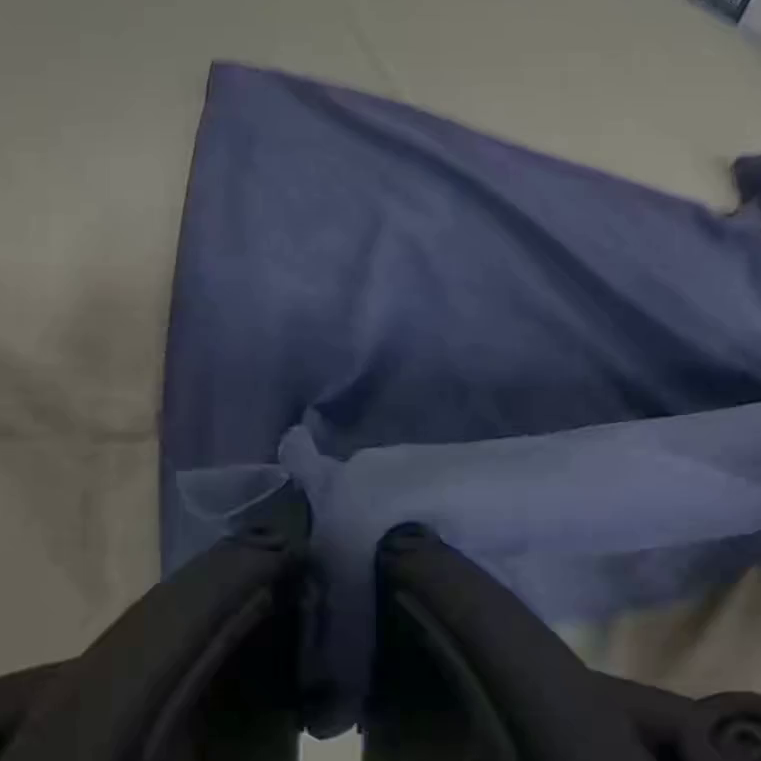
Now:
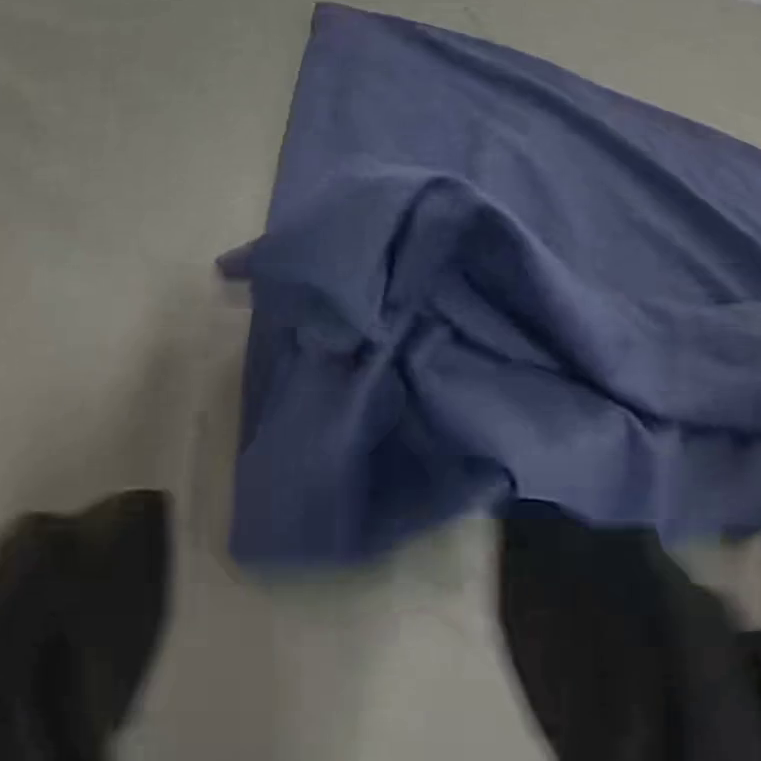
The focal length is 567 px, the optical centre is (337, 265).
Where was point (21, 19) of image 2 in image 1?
out of view
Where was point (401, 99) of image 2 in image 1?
[290, 174]
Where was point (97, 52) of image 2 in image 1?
out of view
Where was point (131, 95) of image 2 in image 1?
[23, 186]
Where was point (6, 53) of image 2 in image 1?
out of view
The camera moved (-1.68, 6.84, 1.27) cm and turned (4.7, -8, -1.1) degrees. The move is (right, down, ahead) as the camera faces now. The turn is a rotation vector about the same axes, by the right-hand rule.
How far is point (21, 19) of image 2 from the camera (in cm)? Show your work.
Same point in image 1: out of view, so can't triangulate
Depth by eye ≈ 31.7 cm
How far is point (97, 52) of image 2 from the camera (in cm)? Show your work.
Same point in image 1: out of view, so can't triangulate
Depth by eye ≈ 30.0 cm
